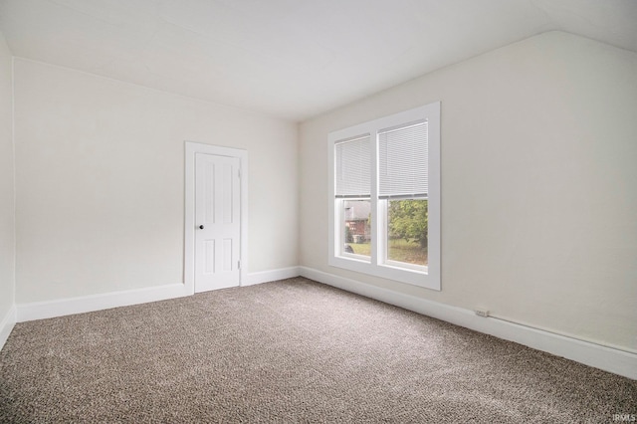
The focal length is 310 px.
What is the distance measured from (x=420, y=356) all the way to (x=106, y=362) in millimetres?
2490

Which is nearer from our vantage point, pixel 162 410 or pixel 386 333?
pixel 162 410

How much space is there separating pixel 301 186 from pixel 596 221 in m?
4.04

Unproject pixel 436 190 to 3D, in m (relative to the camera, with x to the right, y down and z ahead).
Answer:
(1.30, -0.24, 3.36)

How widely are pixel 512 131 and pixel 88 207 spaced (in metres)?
4.58

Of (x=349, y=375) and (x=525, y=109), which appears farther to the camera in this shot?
(x=525, y=109)

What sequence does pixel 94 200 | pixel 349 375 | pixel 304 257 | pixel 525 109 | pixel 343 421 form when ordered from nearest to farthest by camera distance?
pixel 343 421
pixel 349 375
pixel 525 109
pixel 94 200
pixel 304 257

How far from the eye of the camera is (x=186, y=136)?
4293 mm

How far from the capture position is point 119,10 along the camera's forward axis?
239cm

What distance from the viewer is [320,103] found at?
4457mm

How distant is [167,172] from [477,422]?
13.7 feet

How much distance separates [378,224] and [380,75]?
1814 mm

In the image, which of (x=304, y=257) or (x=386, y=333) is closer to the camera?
(x=386, y=333)

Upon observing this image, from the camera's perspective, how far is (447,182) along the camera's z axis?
129 inches

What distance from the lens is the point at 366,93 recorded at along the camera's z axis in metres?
4.05

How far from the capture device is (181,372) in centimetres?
225

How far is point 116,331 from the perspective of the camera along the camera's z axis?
2982 mm

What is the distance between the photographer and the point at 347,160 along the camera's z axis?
15.1 feet

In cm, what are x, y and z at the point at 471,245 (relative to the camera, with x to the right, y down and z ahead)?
(155, 34, 310)

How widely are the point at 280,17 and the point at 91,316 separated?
3.64 metres

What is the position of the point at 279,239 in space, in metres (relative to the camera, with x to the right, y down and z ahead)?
(-0.68, 0.48, 5.31)

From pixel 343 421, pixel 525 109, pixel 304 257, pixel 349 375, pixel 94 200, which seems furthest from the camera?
pixel 304 257

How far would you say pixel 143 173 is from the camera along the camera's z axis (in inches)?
155
